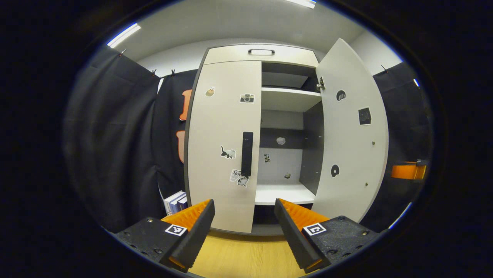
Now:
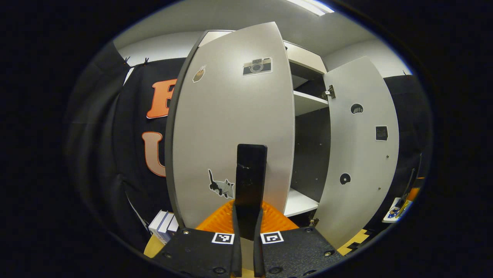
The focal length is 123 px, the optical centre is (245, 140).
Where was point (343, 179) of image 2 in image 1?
[333, 171]
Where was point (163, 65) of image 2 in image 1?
[188, 75]
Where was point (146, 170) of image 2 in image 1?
[178, 161]
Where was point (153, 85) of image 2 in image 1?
[183, 93]
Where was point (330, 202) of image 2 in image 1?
[324, 195]
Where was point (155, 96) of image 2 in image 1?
[186, 102]
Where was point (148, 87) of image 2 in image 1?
[179, 94]
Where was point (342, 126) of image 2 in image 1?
[332, 116]
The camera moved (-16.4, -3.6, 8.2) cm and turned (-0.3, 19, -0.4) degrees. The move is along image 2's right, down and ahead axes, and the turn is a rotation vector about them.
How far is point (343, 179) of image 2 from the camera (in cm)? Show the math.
Same point in image 1: (333, 171)
Lens distortion: too large to triangulate
Estimated depth ~ 29.3 cm
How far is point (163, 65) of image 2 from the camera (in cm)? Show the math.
Same point in image 1: (188, 75)
Lens distortion: too large to triangulate
Estimated depth ~ 61.1 cm
